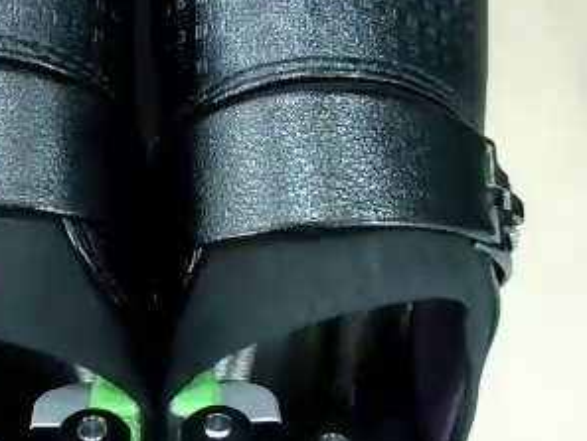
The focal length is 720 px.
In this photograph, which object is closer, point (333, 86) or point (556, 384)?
point (333, 86)

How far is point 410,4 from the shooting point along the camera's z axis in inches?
4.62

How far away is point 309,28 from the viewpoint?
112mm

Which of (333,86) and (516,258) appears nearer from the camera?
(333,86)

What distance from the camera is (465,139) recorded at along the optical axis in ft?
0.40

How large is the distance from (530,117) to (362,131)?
0.26m

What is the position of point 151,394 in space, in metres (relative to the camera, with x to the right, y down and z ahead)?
(-0.023, 0.029, 0.115)

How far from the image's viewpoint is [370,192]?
4.31 inches

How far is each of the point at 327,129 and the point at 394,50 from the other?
0.73 inches

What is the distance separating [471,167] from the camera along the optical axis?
12.0 cm

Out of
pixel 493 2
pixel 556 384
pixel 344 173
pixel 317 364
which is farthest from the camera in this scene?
pixel 556 384

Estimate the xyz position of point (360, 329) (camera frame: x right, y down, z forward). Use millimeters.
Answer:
(13, 21, 140)

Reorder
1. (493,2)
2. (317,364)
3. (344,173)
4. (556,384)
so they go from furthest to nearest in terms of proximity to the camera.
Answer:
1. (556,384)
2. (493,2)
3. (317,364)
4. (344,173)

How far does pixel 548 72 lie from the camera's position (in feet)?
1.13

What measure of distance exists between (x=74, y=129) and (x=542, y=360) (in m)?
0.33

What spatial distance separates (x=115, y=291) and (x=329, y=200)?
36 millimetres

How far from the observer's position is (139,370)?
0.11 meters

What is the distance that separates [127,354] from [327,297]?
0.03 meters

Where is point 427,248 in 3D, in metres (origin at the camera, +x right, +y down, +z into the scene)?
(0.021, 0.005, 0.112)

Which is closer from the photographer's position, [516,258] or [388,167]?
[388,167]

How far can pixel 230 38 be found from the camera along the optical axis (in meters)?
0.12

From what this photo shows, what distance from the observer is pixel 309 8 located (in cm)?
11.3
